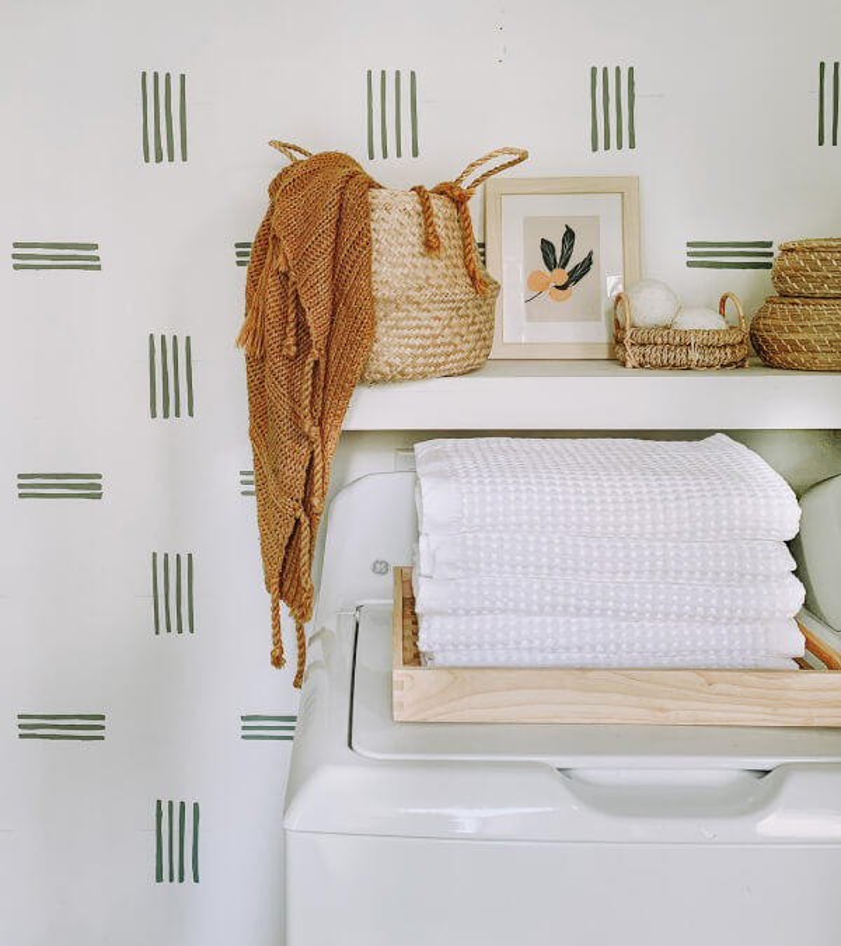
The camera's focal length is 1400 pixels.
Along its longest axis, how long is the small woven tray near x=680, y=342 in meters? Return JSON.
=> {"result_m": 0.17}
Figure out the length of the stack of white towel near x=604, y=555. Answer in meters. Return JSON.
=> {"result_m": 0.39}
I'm curious how long the white waffle towel near x=613, y=600 is. Answer in meters. Return JSON.
=> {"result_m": 0.40}
Estimate the camera's range to the white ball in tray near x=698, y=318. Answer in meters. Return JSON.
=> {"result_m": 1.83}
Looking at this photo, what's the depth of the stack of white towel near x=604, y=555 in meters? Return JSON.
=> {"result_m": 1.45}
